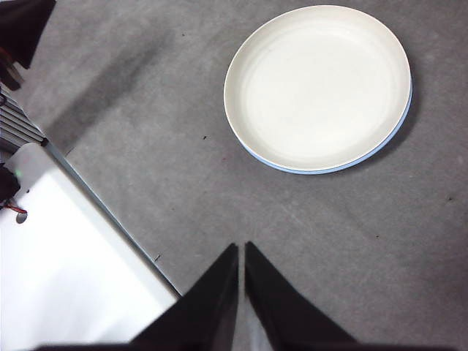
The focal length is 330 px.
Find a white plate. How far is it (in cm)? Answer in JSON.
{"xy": [318, 88], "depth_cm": 39.0}
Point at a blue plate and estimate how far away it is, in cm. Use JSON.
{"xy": [333, 167], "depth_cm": 33.7}
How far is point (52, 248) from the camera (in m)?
0.424
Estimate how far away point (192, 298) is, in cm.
8.3
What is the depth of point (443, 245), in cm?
30.3
